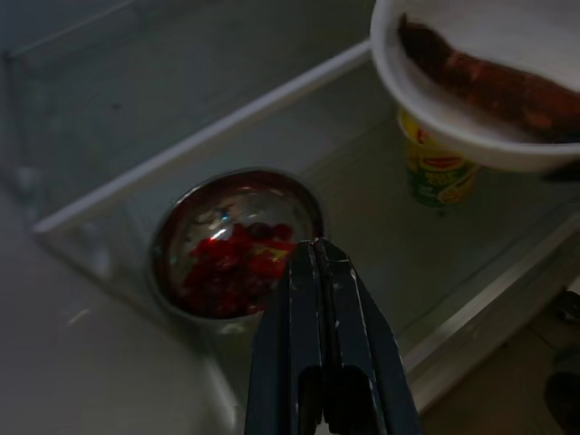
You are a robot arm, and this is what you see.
Query: The point at (553, 211) — depth? Answer in a sentence.
Result: That's 41.8 centimetres.
Query: Which has more distance from the camera: the point at (199, 188) or the point at (467, 87)? Answer in a sentence.
Result: My answer is the point at (199, 188).
Query: Which is nearer to us in this shot, the point at (285, 305) or the point at (564, 198)? Tell me briefly.
Result: The point at (285, 305), by the look of it.
Query: Camera-to-point at (469, 110) range? Tell me briefly.
Result: Approximately 18.8 centimetres.
Query: How far is the point at (301, 305) from where the picture was taken? Tell me briefly.
Result: 7.6 centimetres, roughly.
Query: Roughly how far is the point at (469, 110) from the point at (553, 211) in the actual scene? Tell me briefly.
Result: Close to 31.3 centimetres.
Query: If you measured straight from the point at (467, 87) to the point at (199, 188) with a ruler, what would you get? Tell me briefly.
Result: About 29.6 centimetres.
Query: How far apart, point to point, are the point at (285, 305) and the point at (564, 198)? Tell me briefly.
Result: Straight line: 46.9 centimetres.
